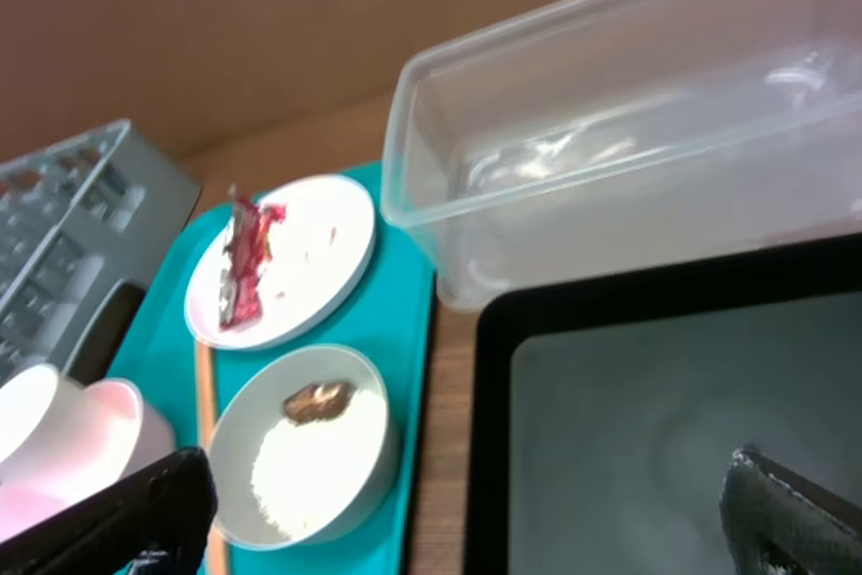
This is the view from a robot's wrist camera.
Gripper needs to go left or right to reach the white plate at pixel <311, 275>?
left
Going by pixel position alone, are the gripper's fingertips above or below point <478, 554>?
above
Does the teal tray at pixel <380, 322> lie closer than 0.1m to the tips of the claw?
no
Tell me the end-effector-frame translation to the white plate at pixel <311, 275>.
left by 0.133m, down by 0.112m, forward by 0.342m
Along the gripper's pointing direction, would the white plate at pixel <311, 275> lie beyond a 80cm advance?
no
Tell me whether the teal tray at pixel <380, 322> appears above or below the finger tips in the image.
above
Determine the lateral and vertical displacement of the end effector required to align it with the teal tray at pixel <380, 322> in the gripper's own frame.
left by 0.066m, down by 0.123m
